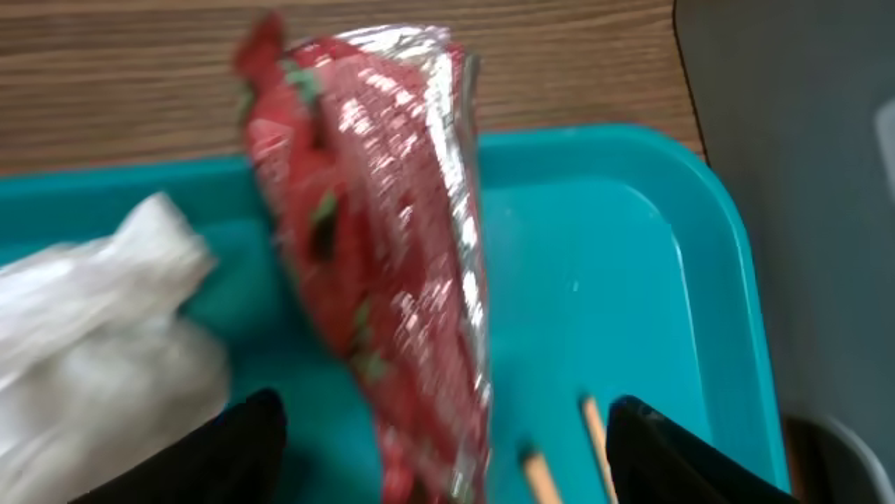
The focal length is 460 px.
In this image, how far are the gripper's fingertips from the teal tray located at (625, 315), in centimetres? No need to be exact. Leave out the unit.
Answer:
9
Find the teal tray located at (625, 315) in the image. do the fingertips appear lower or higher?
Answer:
lower
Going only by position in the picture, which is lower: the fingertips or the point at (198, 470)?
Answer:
the point at (198, 470)
